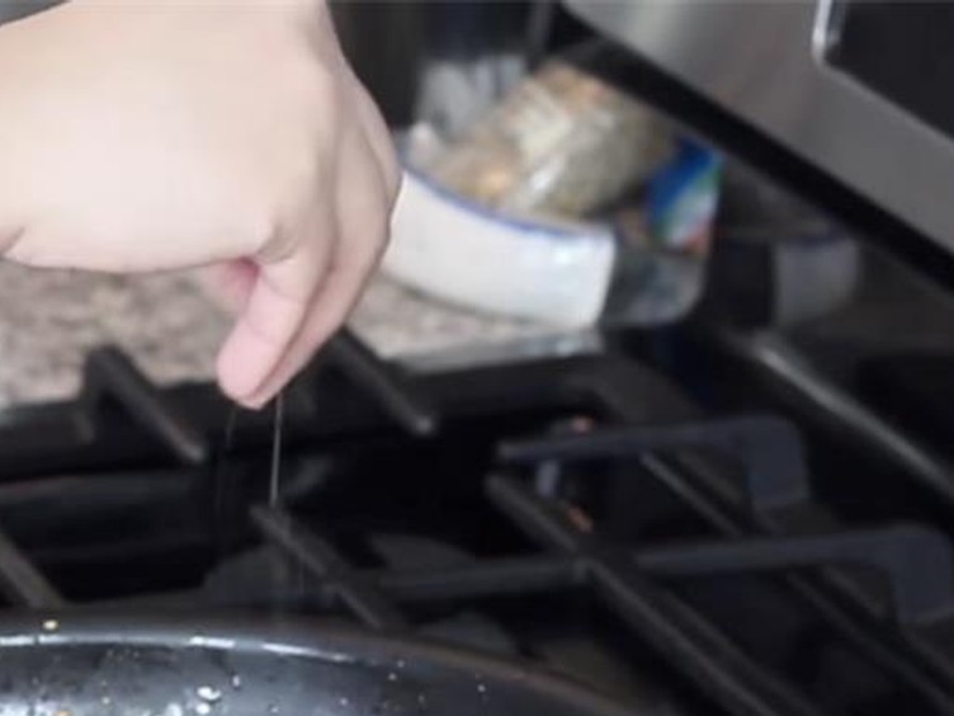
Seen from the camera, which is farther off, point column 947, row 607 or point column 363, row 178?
point column 947, row 607
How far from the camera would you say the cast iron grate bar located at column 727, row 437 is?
123.9 centimetres
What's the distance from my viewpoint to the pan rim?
111.6 centimetres
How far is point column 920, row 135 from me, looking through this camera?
113.9 centimetres
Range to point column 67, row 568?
123.4 centimetres
